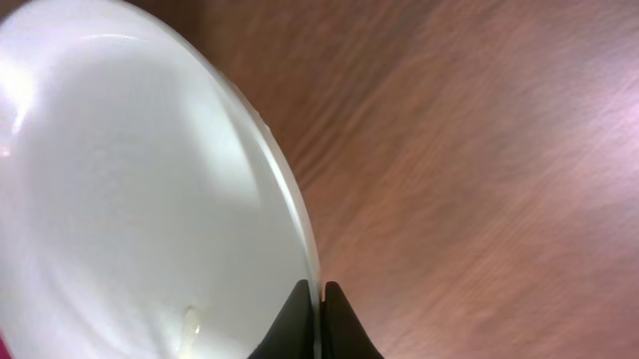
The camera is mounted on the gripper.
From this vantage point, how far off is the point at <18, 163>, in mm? ~137 millimeters
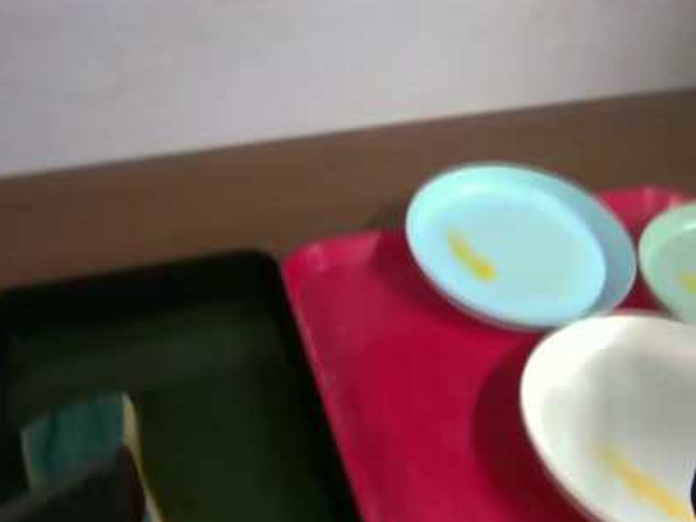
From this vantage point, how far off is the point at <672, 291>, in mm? ~416 millimeters
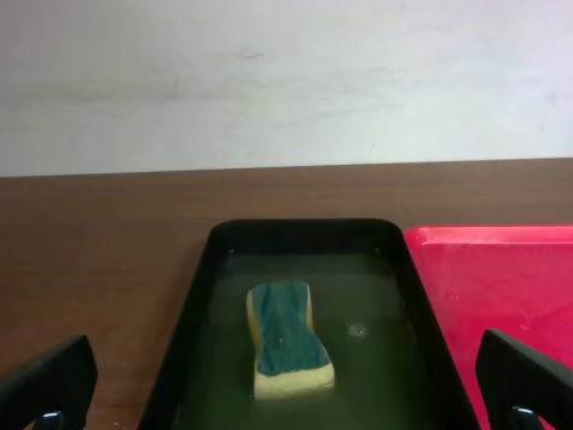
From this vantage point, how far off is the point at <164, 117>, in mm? ~587 millimeters
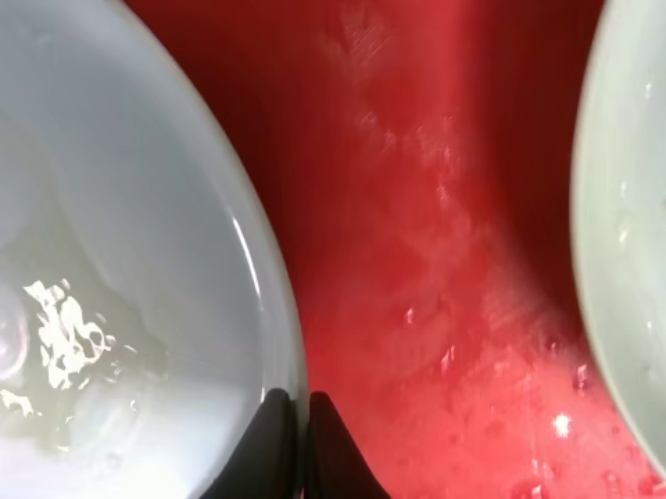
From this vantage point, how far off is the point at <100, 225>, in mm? ~100 millimeters
